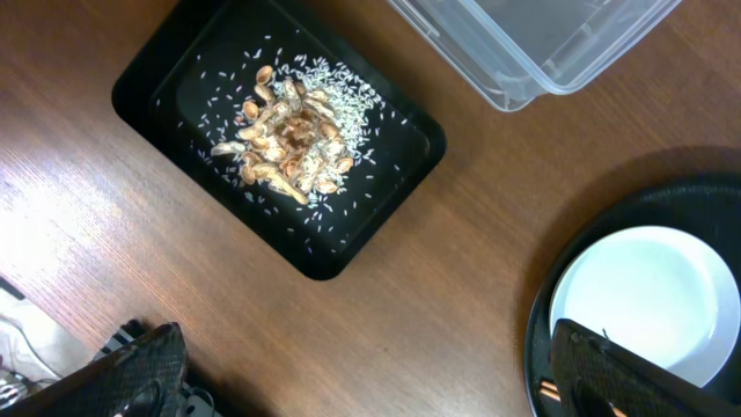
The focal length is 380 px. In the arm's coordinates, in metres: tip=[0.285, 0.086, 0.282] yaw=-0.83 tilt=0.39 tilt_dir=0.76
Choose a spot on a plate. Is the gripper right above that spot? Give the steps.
Plate: pixel (646, 289)
Where the gripper would land: (373, 223)
Gap right in the image ~ 0.280 m
Gap up in the image ~ -0.065 m
Image right, in the arm's axes = (cos(yaw), sin(yaw)) = (cos(-0.83), sin(-0.83)) = (0.675, -0.738)
Image up, in the arm's axes = (-sin(yaw), cos(yaw)) = (0.738, 0.675)
Move = gap right * image right + gap up * image up = 0.280 * (0.675, -0.738) + (-0.065) * (0.738, 0.675) = (0.141, -0.251) m
Target = tip + move = (0.285, 0.086) + (0.141, -0.251) = (0.426, -0.165) m
Distance to move = sqrt(0.141**2 + (-0.251)**2) = 0.288 m
Lined up (within 0.02 m)? 0.288 >= 0.02, so no
